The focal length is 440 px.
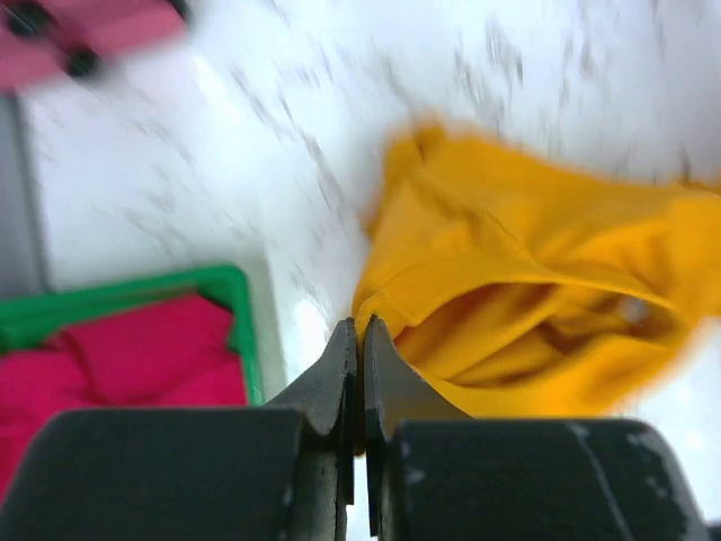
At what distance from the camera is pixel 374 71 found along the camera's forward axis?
0.40 metres

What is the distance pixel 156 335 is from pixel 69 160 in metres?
0.18

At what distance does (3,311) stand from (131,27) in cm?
24.6

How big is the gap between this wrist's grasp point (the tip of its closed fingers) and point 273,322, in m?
0.26

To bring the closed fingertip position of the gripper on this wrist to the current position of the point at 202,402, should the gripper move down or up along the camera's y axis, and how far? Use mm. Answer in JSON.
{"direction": "down", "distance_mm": 92}

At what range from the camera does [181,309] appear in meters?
0.38

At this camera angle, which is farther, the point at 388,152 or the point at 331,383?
the point at 388,152

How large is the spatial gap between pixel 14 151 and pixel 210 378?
276mm

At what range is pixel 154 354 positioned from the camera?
0.38 metres

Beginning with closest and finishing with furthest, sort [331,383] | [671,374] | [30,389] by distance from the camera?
1. [331,383]
2. [30,389]
3. [671,374]

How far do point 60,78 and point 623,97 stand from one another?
1.664ft

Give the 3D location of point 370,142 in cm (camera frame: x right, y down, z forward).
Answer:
(0.3, -11.7, 39.9)

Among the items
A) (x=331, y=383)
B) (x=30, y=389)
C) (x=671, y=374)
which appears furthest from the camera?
(x=671, y=374)

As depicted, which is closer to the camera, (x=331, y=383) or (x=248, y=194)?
(x=331, y=383)

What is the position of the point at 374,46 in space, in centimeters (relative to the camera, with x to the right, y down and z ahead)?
(0.7, -20.6, 40.1)

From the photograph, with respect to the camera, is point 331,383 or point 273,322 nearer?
point 331,383

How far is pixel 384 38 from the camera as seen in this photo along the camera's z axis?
15.82 inches

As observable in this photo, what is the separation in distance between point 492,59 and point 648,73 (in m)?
0.14

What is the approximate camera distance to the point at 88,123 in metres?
0.40

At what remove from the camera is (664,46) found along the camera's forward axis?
1.323 feet

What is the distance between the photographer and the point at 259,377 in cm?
36.7

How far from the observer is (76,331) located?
0.38m

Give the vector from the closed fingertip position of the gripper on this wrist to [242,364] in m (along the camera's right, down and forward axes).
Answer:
(-0.103, 0.059, 0.221)

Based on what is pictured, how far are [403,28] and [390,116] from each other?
0.08m

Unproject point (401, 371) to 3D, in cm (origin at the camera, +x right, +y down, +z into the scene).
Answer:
(0.8, 2.2, 9.8)

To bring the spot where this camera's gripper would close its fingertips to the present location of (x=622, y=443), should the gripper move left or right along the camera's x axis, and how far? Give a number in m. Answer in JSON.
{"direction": "right", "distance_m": 0.021}

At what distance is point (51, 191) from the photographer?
39.5 cm
